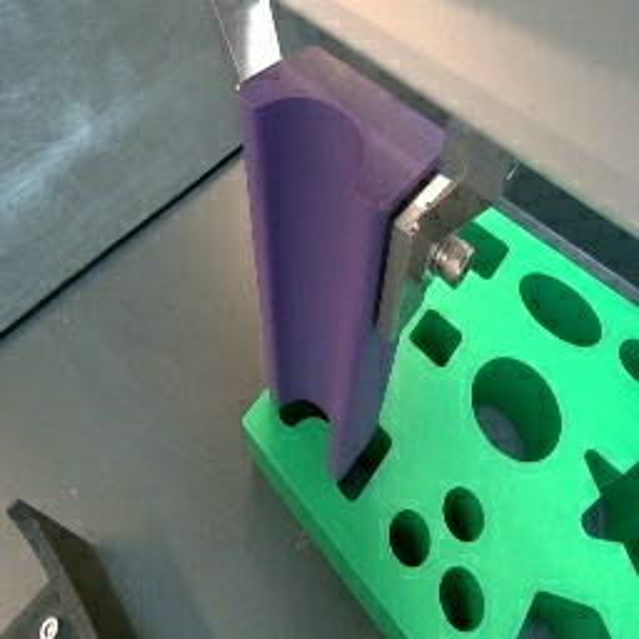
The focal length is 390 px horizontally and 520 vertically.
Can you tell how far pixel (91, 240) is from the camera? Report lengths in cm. Maybe 35.3 cm.
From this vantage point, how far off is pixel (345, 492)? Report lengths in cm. It's roughly 25.7 cm from the lens.
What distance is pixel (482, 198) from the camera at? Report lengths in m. About 0.092 m from the camera.
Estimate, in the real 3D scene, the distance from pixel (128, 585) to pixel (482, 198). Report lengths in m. Just about 0.262 m.
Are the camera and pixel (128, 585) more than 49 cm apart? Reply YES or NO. NO
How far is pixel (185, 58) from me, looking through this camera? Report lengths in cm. Its depth is about 39.7 cm.
